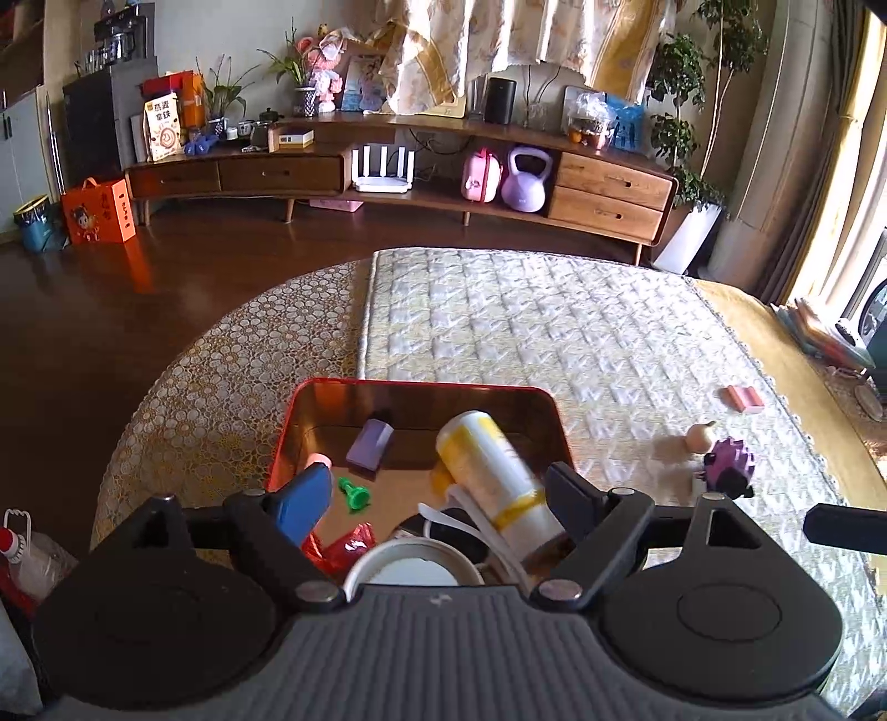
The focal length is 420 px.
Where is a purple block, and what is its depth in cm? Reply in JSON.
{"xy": [365, 454], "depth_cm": 28.7}
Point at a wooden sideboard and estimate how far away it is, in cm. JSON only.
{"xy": [614, 193], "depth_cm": 145.9}
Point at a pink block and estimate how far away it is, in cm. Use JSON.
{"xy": [747, 399], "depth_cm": 39.5}
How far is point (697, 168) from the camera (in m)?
1.431
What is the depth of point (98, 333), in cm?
110.3
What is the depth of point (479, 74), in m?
1.357
